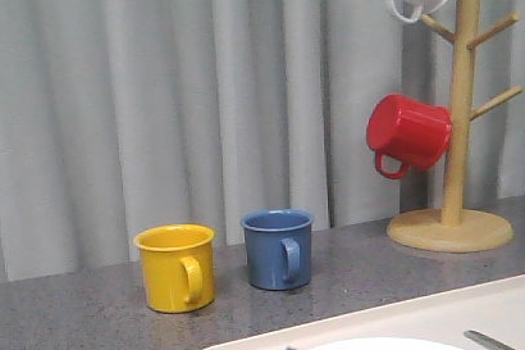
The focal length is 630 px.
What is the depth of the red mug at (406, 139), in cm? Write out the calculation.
Real size ≈ 9.2 cm
Endpoints: (368, 128), (444, 150)
Size in pixels = sqrt((444 - 368)^2 + (150 - 128)^2) = 79 px
Depth = focal length * real size / size in pixels = 630 * 9.2 / 79 = 73.4 cm
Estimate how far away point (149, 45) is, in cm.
69.6
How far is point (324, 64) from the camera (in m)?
0.798
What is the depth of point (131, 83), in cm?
69.2
